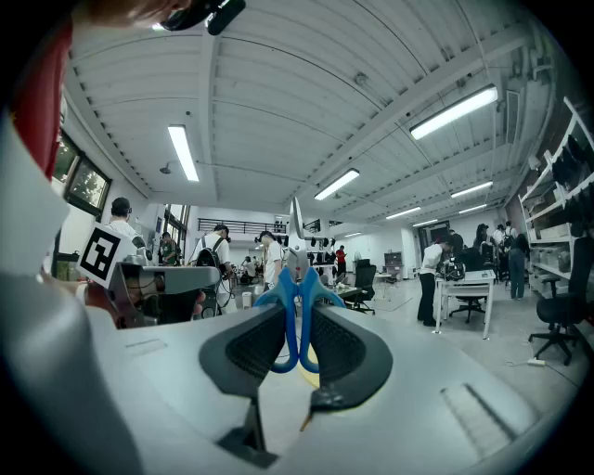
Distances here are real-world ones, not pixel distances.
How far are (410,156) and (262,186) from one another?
10.088ft

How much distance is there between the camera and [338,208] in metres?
4.478

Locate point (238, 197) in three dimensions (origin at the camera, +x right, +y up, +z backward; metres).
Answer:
(-1.597, 0.981, -3.466)

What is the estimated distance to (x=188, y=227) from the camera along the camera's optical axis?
648.4 centimetres

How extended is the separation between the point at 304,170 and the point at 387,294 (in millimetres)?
3786

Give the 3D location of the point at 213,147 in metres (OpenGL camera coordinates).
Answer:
(-1.292, 1.321, -1.717)

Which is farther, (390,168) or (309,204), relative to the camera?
(309,204)

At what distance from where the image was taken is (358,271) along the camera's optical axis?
8.638ft

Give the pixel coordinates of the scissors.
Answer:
(295,305)

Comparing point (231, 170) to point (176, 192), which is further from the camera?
point (176, 192)

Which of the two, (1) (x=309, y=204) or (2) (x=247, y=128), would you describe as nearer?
(2) (x=247, y=128)

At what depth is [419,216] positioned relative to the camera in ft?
13.877

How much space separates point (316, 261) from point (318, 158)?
8.526ft

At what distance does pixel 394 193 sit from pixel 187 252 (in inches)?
355.51

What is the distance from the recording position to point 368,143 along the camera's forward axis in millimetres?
1769

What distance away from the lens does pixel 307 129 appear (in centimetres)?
159.7

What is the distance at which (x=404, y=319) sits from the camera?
181.3cm

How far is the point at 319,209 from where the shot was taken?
14.872 ft
